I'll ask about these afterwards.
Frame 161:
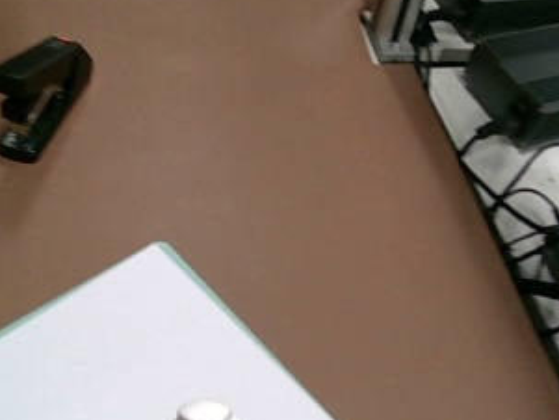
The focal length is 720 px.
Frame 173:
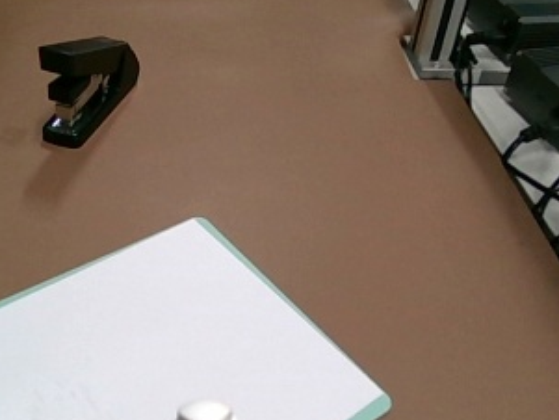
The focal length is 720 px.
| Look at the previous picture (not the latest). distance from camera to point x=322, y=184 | 26.0 inches |
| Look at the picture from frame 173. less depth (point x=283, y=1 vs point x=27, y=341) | point x=27, y=341 |
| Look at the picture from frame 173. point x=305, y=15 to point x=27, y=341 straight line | 22.6 inches |
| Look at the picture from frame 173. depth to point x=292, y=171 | 25.5 inches |
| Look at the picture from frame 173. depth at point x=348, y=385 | 18.7 inches |
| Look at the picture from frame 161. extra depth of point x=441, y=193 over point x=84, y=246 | 3.8 inches |
